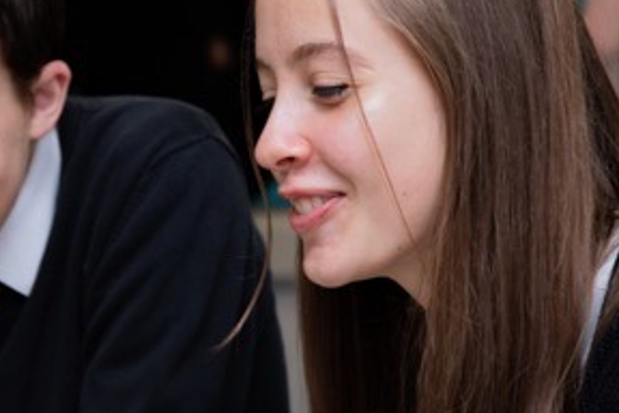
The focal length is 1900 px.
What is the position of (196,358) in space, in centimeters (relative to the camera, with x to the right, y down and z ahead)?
(-10, 13, 165)

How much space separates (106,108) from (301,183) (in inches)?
24.6

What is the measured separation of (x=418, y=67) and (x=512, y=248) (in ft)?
0.43

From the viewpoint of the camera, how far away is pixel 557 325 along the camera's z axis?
48.9 inches

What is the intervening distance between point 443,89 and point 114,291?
532 millimetres

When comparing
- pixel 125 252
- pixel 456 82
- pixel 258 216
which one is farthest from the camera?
pixel 258 216

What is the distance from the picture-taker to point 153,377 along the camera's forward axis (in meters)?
1.63

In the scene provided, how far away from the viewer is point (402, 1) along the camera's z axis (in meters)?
1.24

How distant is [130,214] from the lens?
5.64ft

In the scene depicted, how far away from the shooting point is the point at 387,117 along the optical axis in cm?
124

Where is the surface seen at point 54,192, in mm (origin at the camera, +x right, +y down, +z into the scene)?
(-239, -13, 1779)

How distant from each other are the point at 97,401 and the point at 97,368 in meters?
0.03

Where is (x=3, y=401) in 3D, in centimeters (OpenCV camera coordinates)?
(-28, 18, 173)

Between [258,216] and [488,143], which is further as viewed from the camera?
[258,216]

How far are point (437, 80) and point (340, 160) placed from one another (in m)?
0.08

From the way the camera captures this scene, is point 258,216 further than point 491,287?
Yes

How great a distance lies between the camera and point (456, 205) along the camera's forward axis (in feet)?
4.10

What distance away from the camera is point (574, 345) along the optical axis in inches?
48.8

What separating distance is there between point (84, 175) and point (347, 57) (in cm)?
58

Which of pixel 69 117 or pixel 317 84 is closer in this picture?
pixel 317 84

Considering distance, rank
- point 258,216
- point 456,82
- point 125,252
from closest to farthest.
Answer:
point 456,82
point 125,252
point 258,216

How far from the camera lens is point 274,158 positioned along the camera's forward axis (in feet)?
4.16

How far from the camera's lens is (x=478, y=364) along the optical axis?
4.11 feet
